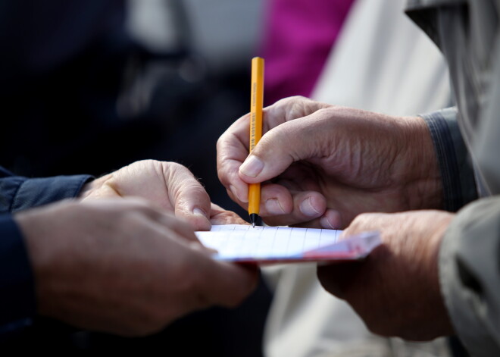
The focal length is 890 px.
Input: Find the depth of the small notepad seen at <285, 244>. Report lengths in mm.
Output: 571 mm
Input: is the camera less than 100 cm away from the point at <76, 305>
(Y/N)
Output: Y
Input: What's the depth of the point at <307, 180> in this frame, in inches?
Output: 28.2 in
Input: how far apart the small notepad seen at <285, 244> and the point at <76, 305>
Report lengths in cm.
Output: 13.9 cm
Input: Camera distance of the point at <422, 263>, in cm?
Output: 54.1 cm
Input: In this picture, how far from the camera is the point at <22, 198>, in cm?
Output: 69.2 cm
